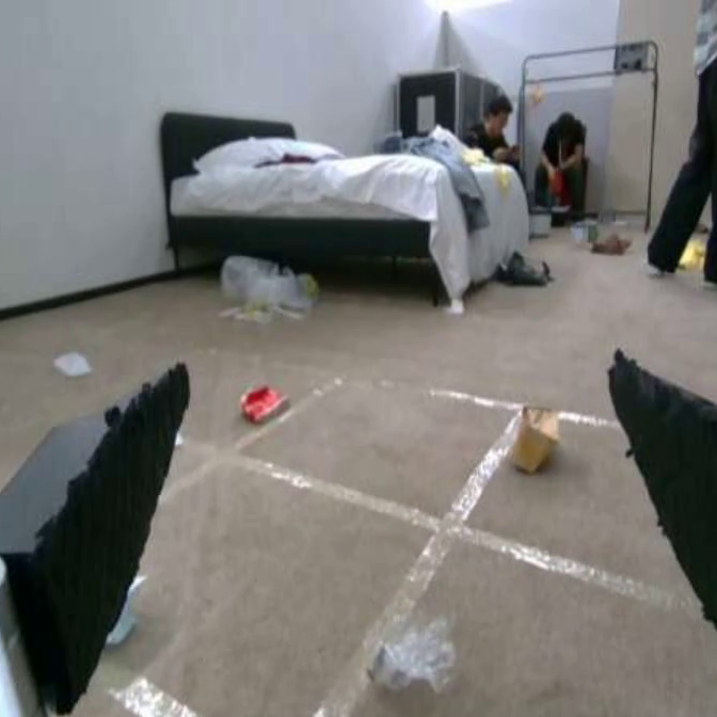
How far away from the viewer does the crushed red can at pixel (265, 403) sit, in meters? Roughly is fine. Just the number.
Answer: 1.5
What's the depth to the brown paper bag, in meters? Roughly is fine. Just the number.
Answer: 1.2
